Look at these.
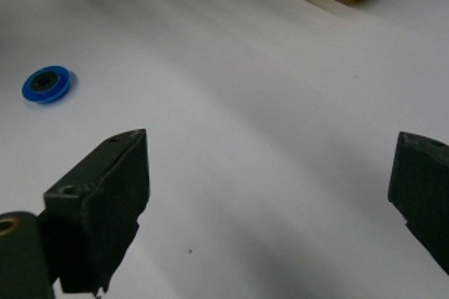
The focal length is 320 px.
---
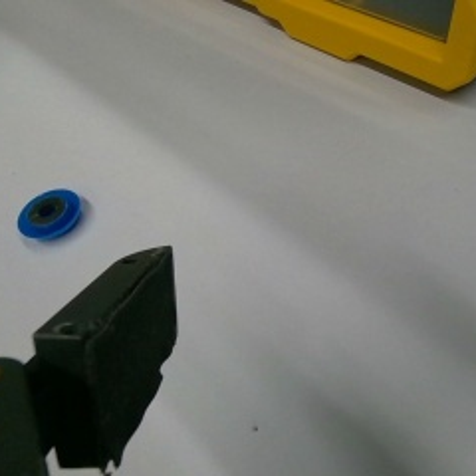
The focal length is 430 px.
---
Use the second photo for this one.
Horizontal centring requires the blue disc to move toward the right.
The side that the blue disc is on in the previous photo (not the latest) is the left.
